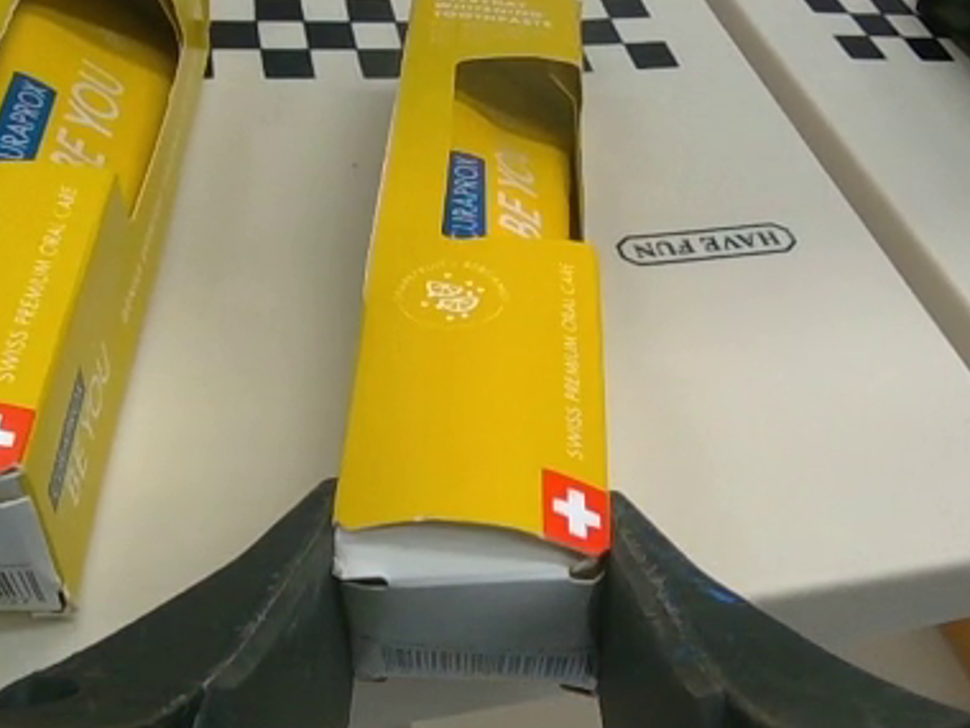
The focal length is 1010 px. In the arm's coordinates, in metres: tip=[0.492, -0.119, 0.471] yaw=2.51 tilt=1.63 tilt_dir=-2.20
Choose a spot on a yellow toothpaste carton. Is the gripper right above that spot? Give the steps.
Yellow toothpaste carton: at (473, 277)
Going straight down, the gripper lands at: (473, 508)
Error right in the image ≈ -0.003 m
Error up in the image ≈ 0.025 m
Image right, in the arm's axes = (cos(yaw), sin(yaw)) = (cos(2.51), sin(2.51)) = (-0.807, 0.590)
Image up, in the arm's axes = (-sin(yaw), cos(yaw)) = (-0.590, -0.807)
Move = error right × image right + error up × image up = -0.003 × (-0.807, 0.590) + 0.025 × (-0.590, -0.807) = (-0.012, -0.022) m
New position = tip + move = (0.492, -0.119) + (-0.012, -0.022) = (0.480, -0.141) m
Distance to move = √((-0.012)² + (-0.022)²) = 0.025 m
Lined up (within 0.02 m)? 0.025 ≥ 0.02, so no
